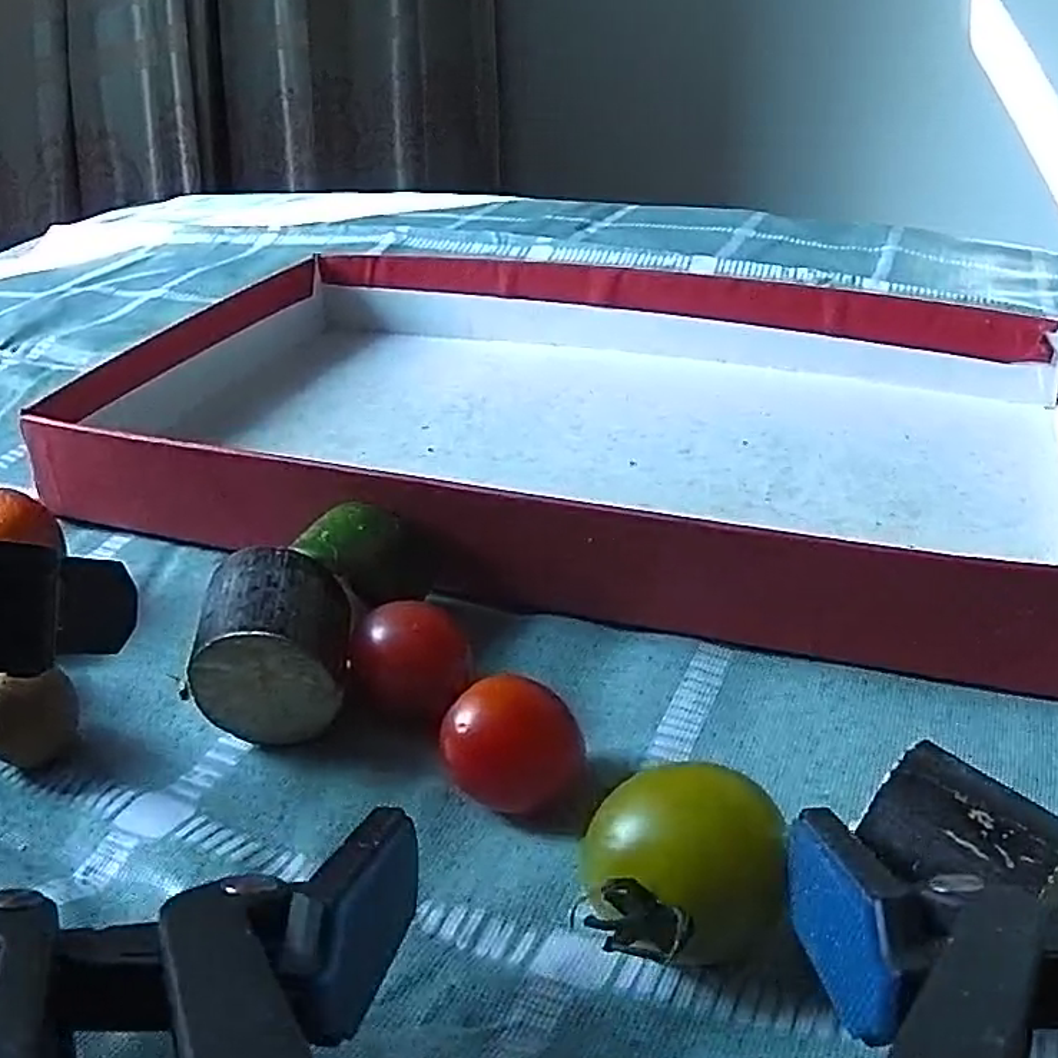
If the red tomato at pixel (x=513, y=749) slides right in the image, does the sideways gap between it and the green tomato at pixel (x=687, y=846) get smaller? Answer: Yes.
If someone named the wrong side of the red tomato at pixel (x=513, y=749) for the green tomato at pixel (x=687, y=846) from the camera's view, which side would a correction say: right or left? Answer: Right.
